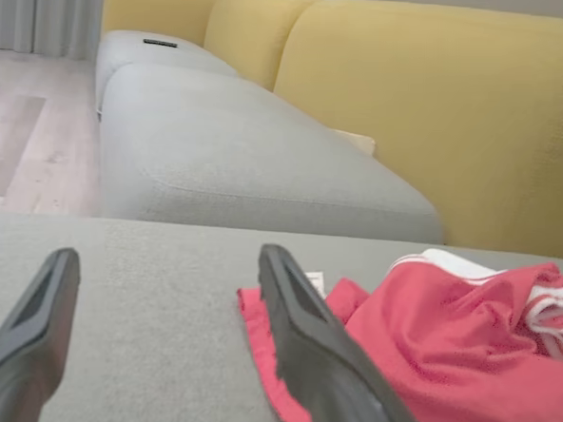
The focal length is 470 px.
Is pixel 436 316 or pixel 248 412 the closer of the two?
pixel 248 412

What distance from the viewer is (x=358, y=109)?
1.269 metres

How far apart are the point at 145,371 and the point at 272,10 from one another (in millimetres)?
1818

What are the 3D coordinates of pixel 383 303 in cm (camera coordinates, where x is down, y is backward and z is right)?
(6.0, -32.3, 6.4)

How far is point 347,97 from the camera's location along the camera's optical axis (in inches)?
51.96

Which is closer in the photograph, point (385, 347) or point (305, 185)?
point (385, 347)

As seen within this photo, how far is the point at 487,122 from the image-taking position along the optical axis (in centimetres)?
90.5

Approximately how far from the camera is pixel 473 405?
0.264 metres

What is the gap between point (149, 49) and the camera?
1854 mm

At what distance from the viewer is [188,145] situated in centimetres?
80.6

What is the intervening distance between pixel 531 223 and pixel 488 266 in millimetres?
310

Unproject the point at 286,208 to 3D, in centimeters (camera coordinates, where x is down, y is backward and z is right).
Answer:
(-0.3, -75.6, 0.6)

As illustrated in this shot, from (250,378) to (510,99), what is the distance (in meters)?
0.753

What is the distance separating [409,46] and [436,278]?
35.28 inches

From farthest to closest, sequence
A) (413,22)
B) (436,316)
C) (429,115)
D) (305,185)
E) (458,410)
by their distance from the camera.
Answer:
(413,22), (429,115), (305,185), (436,316), (458,410)

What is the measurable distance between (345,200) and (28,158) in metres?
1.166

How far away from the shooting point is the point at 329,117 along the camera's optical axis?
4.585 feet

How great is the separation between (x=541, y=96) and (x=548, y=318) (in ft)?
1.929

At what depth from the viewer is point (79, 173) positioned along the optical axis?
4.764ft

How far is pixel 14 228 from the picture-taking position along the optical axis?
38.4 centimetres

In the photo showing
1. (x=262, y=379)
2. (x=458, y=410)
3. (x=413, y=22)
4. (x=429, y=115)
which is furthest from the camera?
(x=413, y=22)

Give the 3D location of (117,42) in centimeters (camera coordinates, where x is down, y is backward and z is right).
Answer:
(-79.1, -206.8, -75.0)
